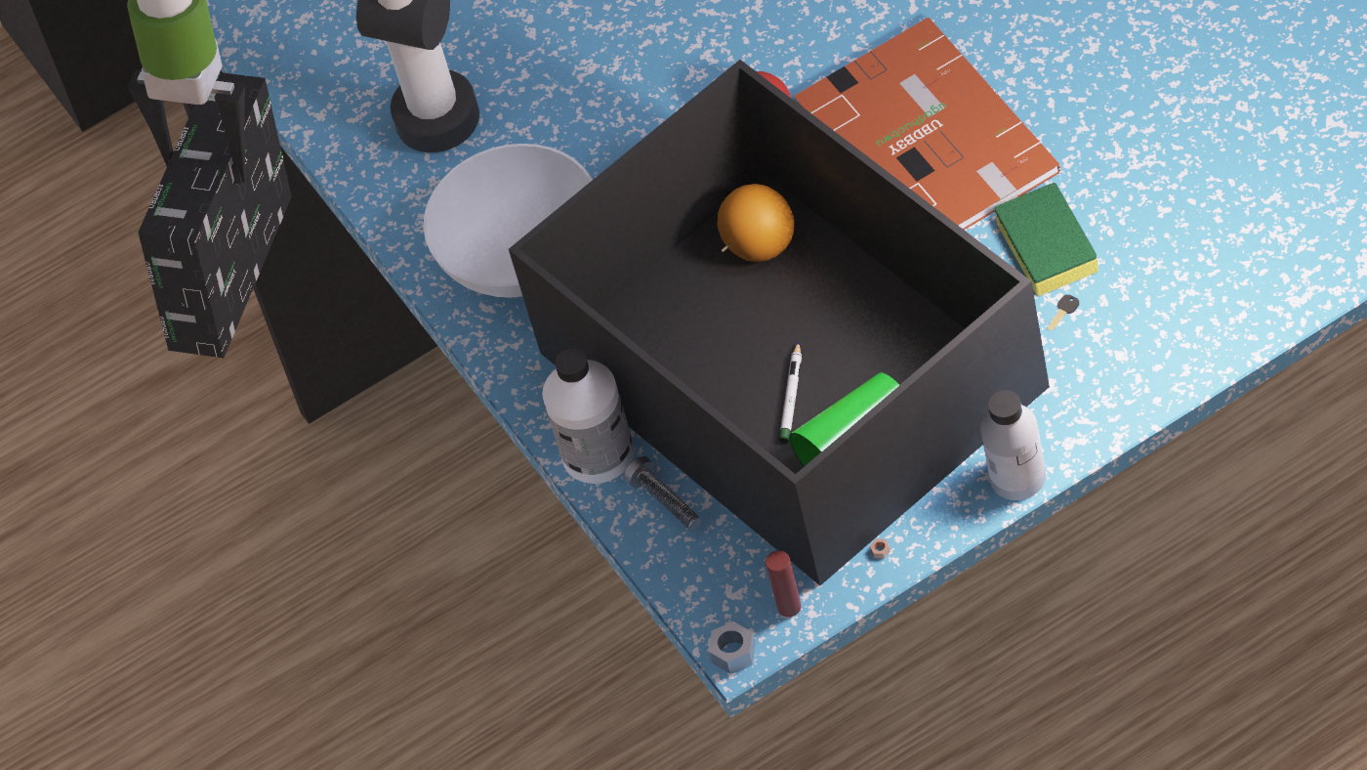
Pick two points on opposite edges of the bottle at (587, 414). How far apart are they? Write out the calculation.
Actual span ≈ 6.8 cm
Endpoints: (552, 425), (621, 405)
Span in pixels = sqrt((621 - 552)^2 + (425 - 405)^2) = 72 px
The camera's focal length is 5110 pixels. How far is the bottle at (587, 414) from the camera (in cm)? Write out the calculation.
Distance = focal length * actual span / span in pixels = 5110 * 6.8 / 72 = 482.6 cm
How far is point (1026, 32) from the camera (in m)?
5.08
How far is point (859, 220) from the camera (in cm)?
490.9
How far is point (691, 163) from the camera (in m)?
4.93
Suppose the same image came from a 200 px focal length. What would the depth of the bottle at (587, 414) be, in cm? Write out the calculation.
Distance = focal length * actual span / span in pixels = 200 * 6.8 / 72 = 18.9 cm
